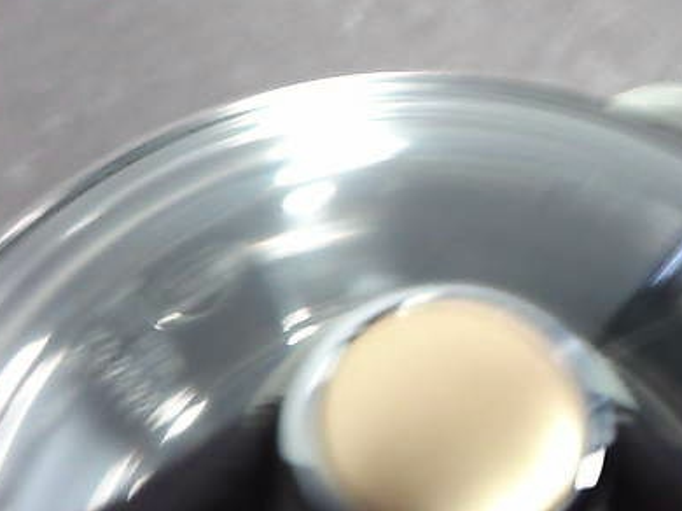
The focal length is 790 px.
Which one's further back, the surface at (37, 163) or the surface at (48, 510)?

The surface at (37, 163).

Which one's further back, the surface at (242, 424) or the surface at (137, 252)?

The surface at (137, 252).

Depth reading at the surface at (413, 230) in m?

0.213 m.

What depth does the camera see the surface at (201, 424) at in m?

0.195 m.

